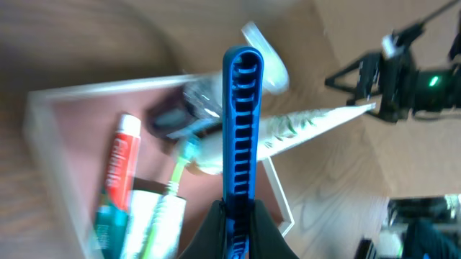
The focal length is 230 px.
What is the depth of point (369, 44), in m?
0.75
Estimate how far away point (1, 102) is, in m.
0.20
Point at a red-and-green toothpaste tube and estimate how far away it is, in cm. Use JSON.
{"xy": [112, 213], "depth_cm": 21.0}
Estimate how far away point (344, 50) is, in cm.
79.6
